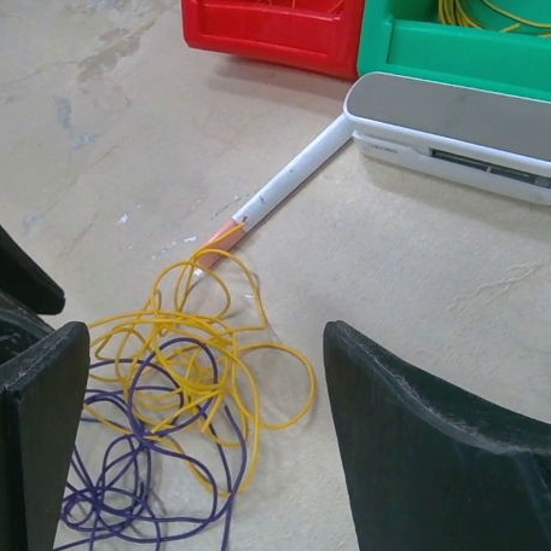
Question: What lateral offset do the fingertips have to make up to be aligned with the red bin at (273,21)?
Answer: right: 0.036 m

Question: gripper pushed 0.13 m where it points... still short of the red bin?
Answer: yes

